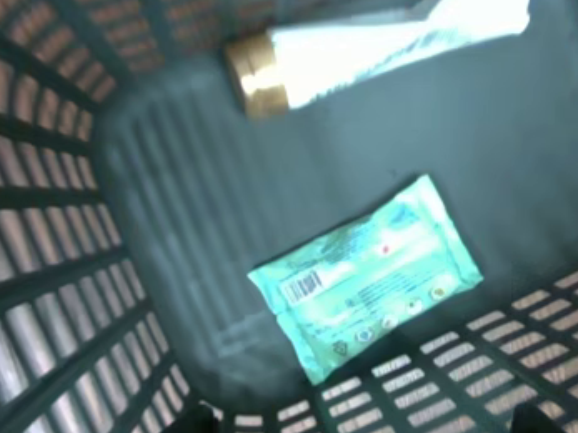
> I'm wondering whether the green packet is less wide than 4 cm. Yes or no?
no
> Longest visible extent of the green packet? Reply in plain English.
Taking its longest dimension, the green packet measures about 13.6 cm.
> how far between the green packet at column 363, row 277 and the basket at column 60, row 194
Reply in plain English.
Between the green packet at column 363, row 277 and the basket at column 60, row 194, the distance is 18.6 cm.
